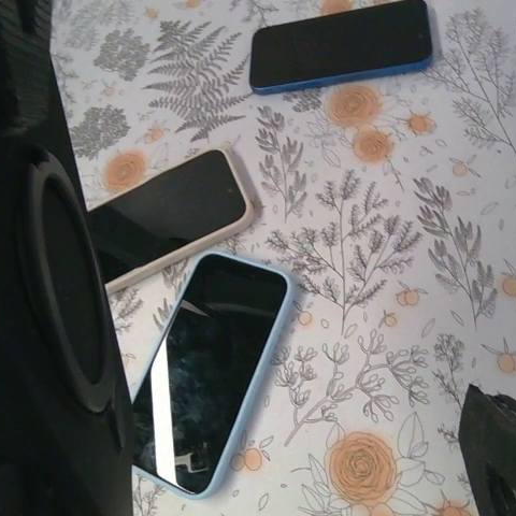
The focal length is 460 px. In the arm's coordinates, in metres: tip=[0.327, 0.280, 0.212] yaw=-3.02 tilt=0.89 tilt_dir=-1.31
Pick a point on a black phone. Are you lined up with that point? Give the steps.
Black phone: at (364, 43)
Going straight down, the gripper lands at: (346, 459)
Gap right in the picture ~ 0.035 m
Gap up in the picture ~ 0.306 m
Picture right, in the arm's axes = (cos(yaw), sin(yaw)) = (cos(-3.02), sin(-3.02)) = (-0.993, -0.121)
Picture up, in the arm's axes = (-sin(yaw), cos(yaw)) = (0.121, -0.993)
Move = gap right * picture right + gap up * picture up = 0.035 * (-0.993, -0.121) + 0.306 * (0.121, -0.993) = (0.002, -0.308) m
Goal = tip + move = (0.327, 0.280) + (0.002, -0.308) = (0.329, -0.028) m
Length of the move = sqrt(0.002**2 + (-0.308)**2) = 0.308 m
Lined up (within 0.02 m)? 0.308 >= 0.02, so no
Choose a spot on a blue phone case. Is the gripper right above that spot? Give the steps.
Blue phone case: at (371, 74)
Going straight down, the gripper lands at: (346, 459)
Gap right in the picture ~ 0.038 m
Gap up in the picture ~ 0.276 m
Picture right, in the arm's axes = (cos(yaw), sin(yaw)) = (cos(-3.02), sin(-3.02)) = (-0.993, -0.121)
Picture up, in the arm's axes = (-sin(yaw), cos(yaw)) = (0.121, -0.993)
Move = gap right * picture right + gap up * picture up = 0.038 * (-0.993, -0.121) + 0.276 * (0.121, -0.993) = (-0.004, -0.279) m
Goal = tip + move = (0.327, 0.280) + (-0.004, -0.279) = (0.323, 0.001) m
Length of the move = sqrt((-0.004)**2 + (-0.279)**2) = 0.279 m
Lined up (within 0.02 m)? 0.279 >= 0.02, so no
